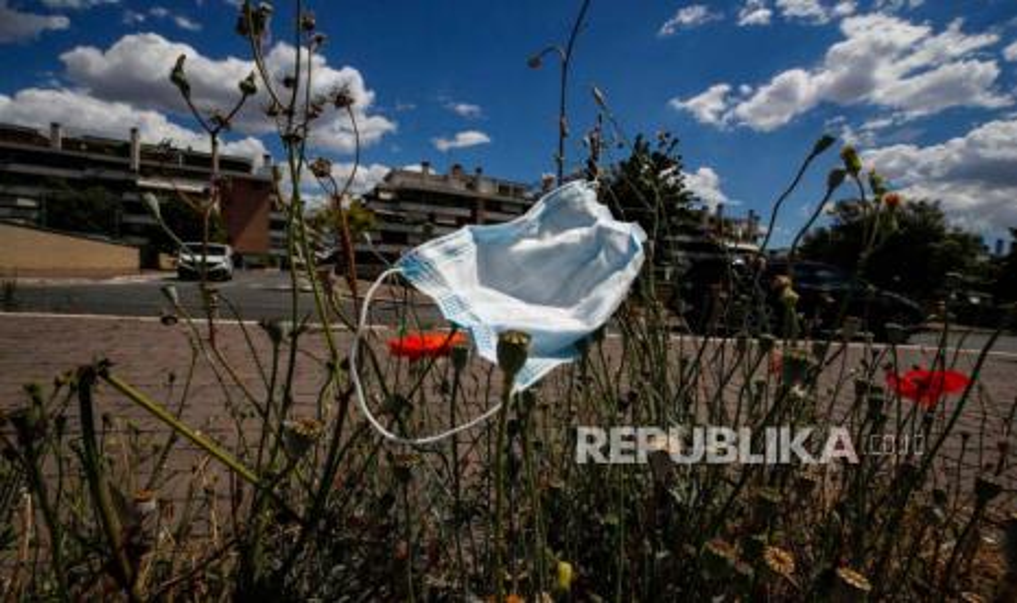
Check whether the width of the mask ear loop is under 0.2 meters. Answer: Yes
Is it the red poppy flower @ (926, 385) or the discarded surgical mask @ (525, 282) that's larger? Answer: The discarded surgical mask
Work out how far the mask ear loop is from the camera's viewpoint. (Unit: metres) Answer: 0.369 meters
